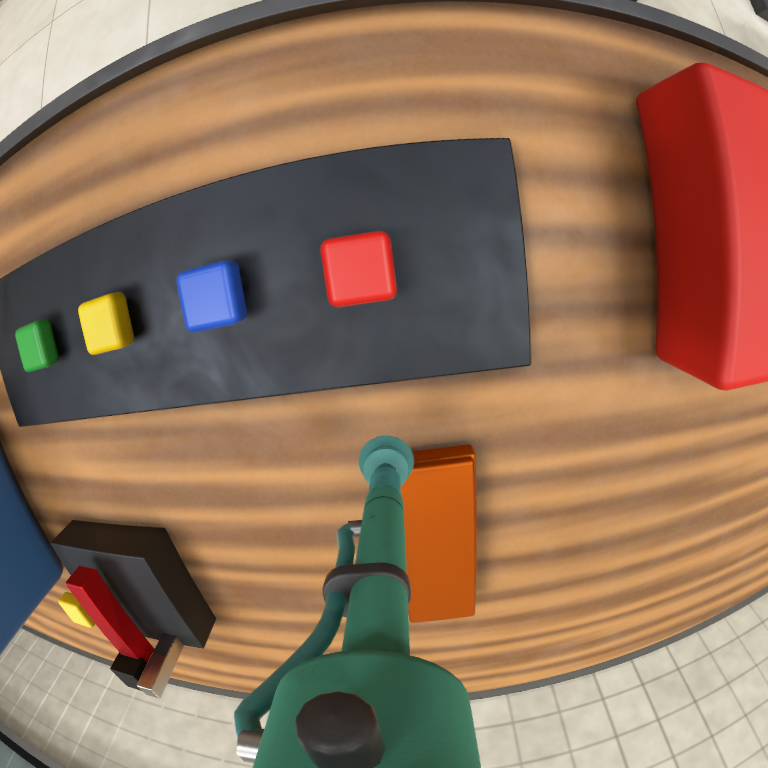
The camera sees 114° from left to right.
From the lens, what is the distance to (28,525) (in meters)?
0.320

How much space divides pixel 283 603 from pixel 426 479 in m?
0.238

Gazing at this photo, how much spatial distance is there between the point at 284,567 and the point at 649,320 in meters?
0.399

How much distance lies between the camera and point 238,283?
0.756 ft

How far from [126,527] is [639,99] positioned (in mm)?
616

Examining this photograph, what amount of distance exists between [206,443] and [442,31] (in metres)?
0.374

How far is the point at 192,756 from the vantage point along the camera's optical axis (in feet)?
4.622

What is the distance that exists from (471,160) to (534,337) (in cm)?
13.2

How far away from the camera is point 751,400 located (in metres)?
0.275

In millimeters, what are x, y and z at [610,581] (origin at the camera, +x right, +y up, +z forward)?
(262, -228, 350)

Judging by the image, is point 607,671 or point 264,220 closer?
point 264,220

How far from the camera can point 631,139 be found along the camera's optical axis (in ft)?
0.688

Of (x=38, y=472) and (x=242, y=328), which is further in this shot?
(x=38, y=472)

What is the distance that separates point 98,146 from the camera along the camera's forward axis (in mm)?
215

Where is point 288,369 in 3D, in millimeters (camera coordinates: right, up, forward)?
(-67, 10, 263)

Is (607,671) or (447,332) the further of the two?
(607,671)

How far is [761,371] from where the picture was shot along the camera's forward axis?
6.85 inches

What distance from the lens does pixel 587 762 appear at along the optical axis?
1183mm

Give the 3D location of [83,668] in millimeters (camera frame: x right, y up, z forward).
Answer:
(-2552, -2416, 1897)

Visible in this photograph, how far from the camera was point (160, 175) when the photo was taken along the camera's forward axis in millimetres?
228

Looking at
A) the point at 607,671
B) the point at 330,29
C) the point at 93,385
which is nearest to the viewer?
the point at 330,29

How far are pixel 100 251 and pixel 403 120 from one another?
0.818ft

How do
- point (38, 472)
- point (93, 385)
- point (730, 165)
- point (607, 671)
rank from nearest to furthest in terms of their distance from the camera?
point (730, 165) < point (93, 385) < point (38, 472) < point (607, 671)
